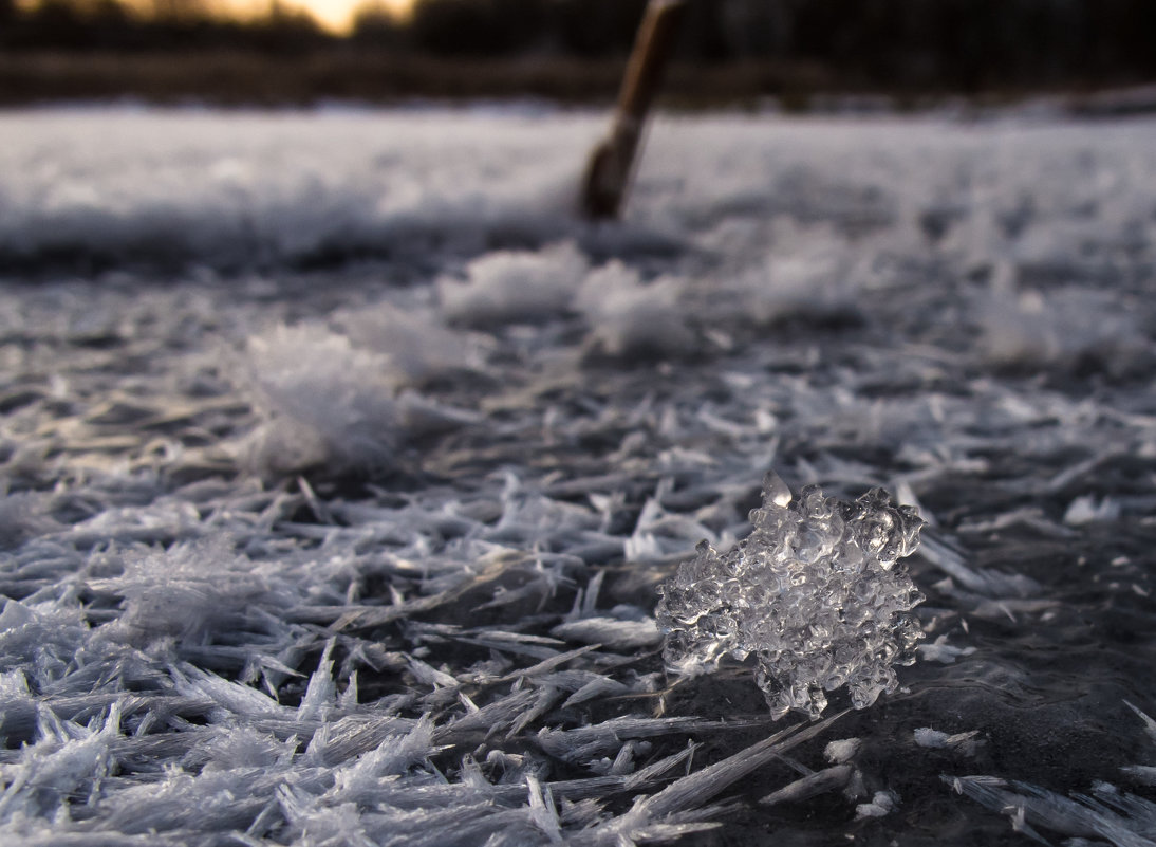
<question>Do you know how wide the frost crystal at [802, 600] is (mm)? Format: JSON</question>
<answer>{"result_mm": 42}</answer>
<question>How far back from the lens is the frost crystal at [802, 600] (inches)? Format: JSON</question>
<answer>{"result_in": 8.2}</answer>
